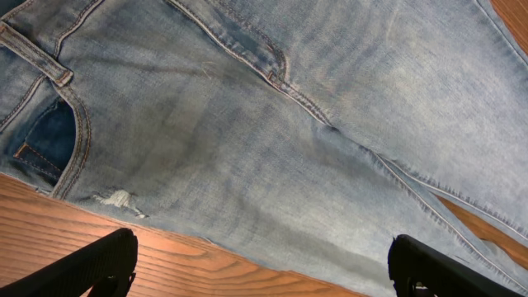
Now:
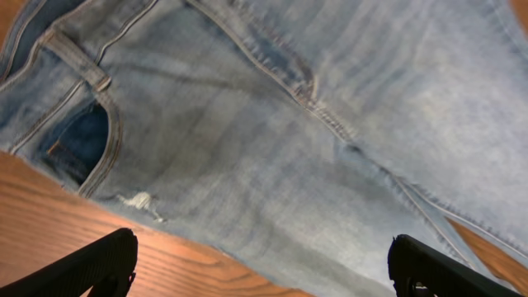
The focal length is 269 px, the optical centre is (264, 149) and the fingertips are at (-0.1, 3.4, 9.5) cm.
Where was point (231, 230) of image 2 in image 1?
[215, 219]
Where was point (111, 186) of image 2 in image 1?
[86, 186]
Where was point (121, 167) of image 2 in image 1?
[94, 166]
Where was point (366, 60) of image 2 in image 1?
[337, 38]
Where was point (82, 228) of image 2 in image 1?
[60, 230]
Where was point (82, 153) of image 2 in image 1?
[52, 153]
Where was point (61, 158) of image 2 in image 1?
[31, 161]
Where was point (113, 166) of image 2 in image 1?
[85, 165]
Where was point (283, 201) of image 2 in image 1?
[266, 186]
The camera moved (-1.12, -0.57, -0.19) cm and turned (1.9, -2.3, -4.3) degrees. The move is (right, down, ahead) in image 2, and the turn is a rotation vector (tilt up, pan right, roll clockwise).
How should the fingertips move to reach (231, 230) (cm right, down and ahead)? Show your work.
Match in image 1: (215, 219)
Lens distortion: small
Corrected for the turn = (215, 219) rotated by (-1.9, 2.3, 4.3) degrees = (220, 225)
Disparity in x = 220 - 231 = -11 px
Pixels from centre = 220 - 264 = -44 px
Depth = (focal length * move right - pixels from centre * move ahead) / disparity = (269 * (-1.12) - (-44) * (-0.19)) / (-11) = (-301.28 - 8.36) / (-11) = -309.64 / (-11) = 28.1 cm
Right of the camera = (x - centre x) * depth / focal length = (231 - 264) * 28.1 / 269 = -3.4 cm
Down from the camera = (y - centre y) * depth / focal length = (230 - 149) * 28.1 / 269 = 8.5 cm
From the fingertips = (right, down, depth) - fingertips = (-3.4, 8.5, 28.1) - (-0.1, 3.4, 9.5) = (-3.3, 5.1, 18.6) cm
If I closed now, would that point be between the fingertips? no
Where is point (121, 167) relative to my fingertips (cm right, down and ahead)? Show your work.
Match in image 1: (94, 166)
Lens distortion: small
Corrected for the turn = (94, 166) rotated by (-1.9, 2.3, 4.3) degrees = (107, 162)
Disparity in x = 107 - 121 = -14 px
Pixels from centre = 107 - 264 = -157 px
Depth = (focal length * move right - pixels from centre * move ahead) / disparity = (269 * (-1.12) - (-157) * (-0.19)) / (-14) = (-301.28 - 29.83) / (-14) = -331.11 / (-14) = 23.7 cm
Right of the camera ~ -12.8 cm
Down from the camera ~ 1.7 cm
From the fingertips = (right, down, depth) - fingertips = (-12.8, 1.7, 23.7) - (-0.1, 3.4, 9.5) = (-12.7, -1.7, 14.2) cm
If I closed now, would that point be between the fingertips? no
